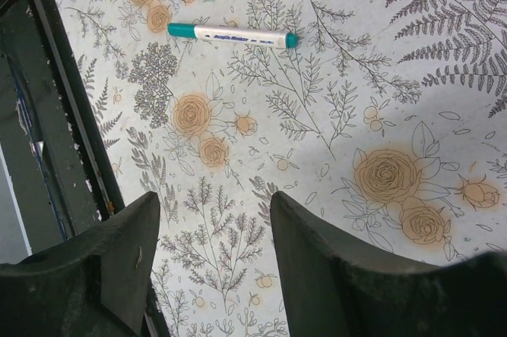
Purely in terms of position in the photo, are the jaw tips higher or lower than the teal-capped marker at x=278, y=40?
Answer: lower
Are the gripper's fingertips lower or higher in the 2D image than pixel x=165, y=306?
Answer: higher
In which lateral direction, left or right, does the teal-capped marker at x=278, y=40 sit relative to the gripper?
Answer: right
